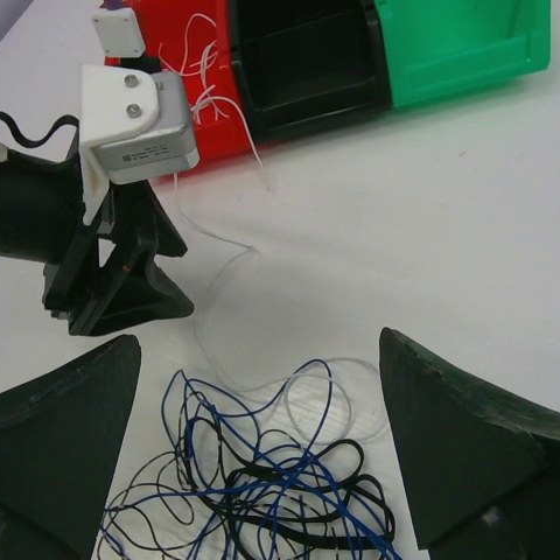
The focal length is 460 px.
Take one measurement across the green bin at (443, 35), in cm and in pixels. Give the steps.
Physical size ≈ 12.3 cm
Edge pixels: (386, 53), (550, 53)
Size in pixels = 550 - 386 = 164 px
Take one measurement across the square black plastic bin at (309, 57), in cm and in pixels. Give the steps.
Physical size ≈ 11.9 cm
Edge pixels: (235, 72), (384, 52)
Size in pixels = sqrt((384 - 235)^2 + (72 - 52)^2) = 150 px
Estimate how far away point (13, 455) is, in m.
0.077
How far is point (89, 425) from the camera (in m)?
0.108
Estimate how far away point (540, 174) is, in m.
0.346
